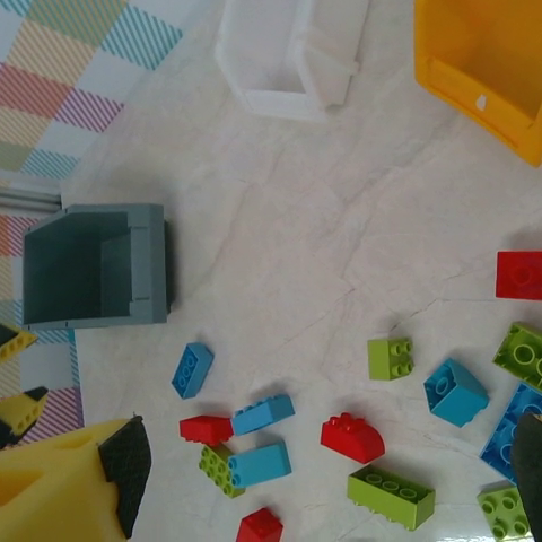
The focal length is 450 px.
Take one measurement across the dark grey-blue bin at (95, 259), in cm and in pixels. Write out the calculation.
True size ≈ 15.2 cm
Opposite edges: (92, 205), (95, 327)
Size in pixels = sqrt((95 - 92)^2 + (327 - 205)^2) = 122 px
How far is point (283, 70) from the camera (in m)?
0.47
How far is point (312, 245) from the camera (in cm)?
44.0
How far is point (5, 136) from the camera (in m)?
0.71
